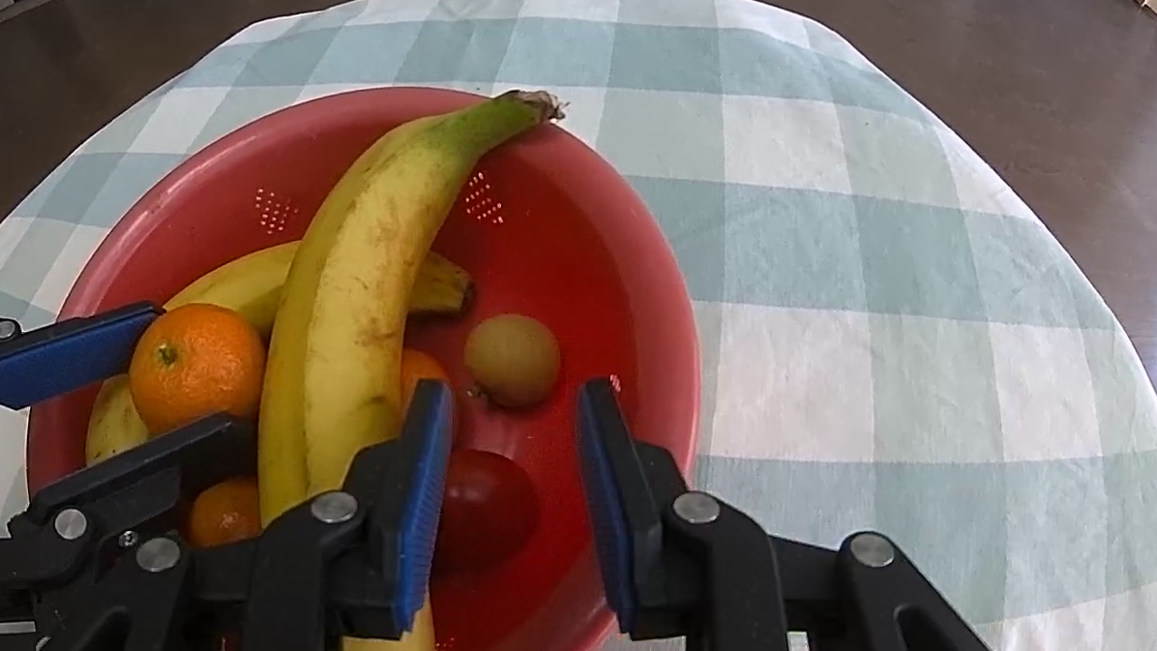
[request] What is the depth value of the dark red fruit @ <485, 505>?
1. 7.8 in 2. 5.2 in
[reply] 2. 5.2 in
[request] What is the depth value of the small brownish-green fruit @ <514, 360>?
1. 2.9 in 2. 6.2 in
[reply] 2. 6.2 in
[request] What is the depth value of the bench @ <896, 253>?
1. 4.8 in 2. 7.2 in
[reply] 2. 7.2 in
[request] open gripper how much for the small brownish-green fruit @ <514, 360>?
1. 2.1 in 2. 1.1 in
[reply] 2. 1.1 in
